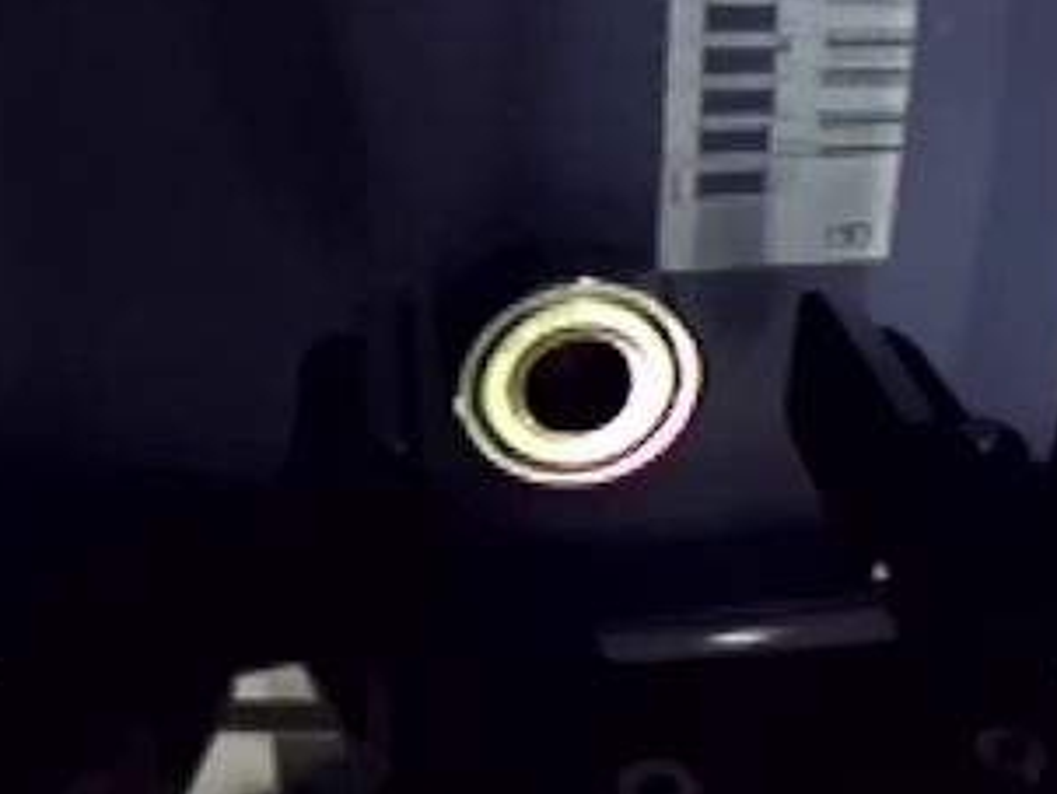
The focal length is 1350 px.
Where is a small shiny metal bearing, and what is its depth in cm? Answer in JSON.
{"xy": [565, 452], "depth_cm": 19.2}
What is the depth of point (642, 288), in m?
0.19
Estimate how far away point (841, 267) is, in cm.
19.1
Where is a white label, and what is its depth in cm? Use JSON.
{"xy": [796, 5], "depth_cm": 17.3}
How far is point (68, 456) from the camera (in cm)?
20.3
